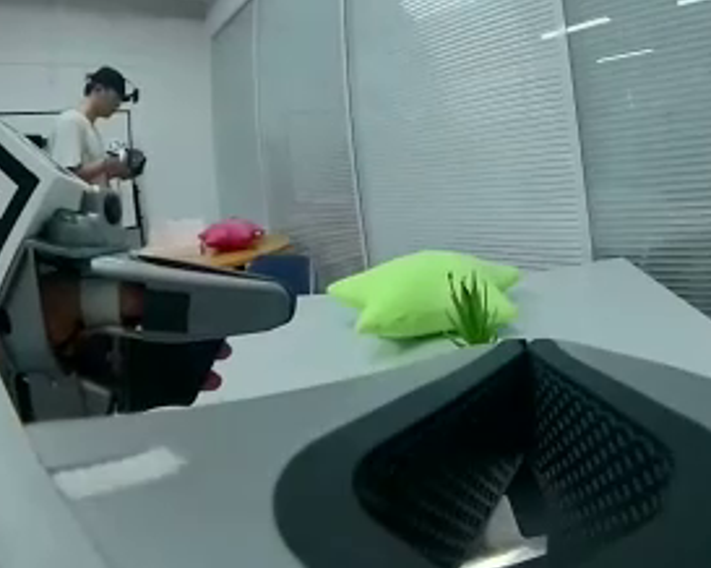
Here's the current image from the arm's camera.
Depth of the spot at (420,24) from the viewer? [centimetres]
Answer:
The spot at (420,24) sits about 121.6 cm away.
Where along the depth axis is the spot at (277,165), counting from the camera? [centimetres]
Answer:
Maybe 235.6 cm.
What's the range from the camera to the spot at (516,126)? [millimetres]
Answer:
I'd estimate 1019 mm.
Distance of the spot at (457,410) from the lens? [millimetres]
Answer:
Its depth is about 91 mm.
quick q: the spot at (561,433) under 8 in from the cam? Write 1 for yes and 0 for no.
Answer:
1
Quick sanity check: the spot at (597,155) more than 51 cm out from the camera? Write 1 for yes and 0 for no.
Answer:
1
